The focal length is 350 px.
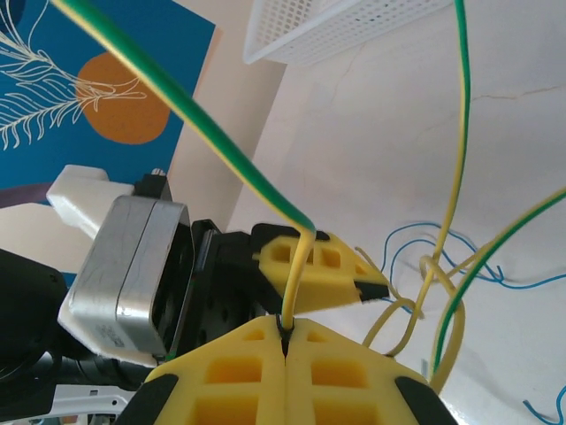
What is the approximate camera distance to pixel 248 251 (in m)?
0.170

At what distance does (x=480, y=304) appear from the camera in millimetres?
285

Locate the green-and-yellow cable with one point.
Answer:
[186, 112]

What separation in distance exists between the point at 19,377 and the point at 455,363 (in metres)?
0.306

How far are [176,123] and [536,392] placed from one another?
2.119 feet

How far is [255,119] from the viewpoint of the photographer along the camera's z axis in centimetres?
74.2

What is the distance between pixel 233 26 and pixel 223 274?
2.074 ft

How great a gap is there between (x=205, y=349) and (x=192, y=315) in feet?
0.265

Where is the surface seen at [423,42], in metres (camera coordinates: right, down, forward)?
(0.164, -0.196, 0.397)

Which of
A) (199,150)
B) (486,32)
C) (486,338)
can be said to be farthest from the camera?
(199,150)

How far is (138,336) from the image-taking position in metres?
0.116

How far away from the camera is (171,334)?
0.453ft

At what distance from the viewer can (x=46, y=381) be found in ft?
0.612

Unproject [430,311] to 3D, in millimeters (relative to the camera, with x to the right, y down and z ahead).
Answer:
(137, 91, 318)

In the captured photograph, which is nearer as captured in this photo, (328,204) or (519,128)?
(519,128)

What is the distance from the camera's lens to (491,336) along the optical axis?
0.273 metres

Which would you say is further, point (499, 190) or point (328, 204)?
point (328, 204)

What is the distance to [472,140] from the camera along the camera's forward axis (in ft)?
1.057
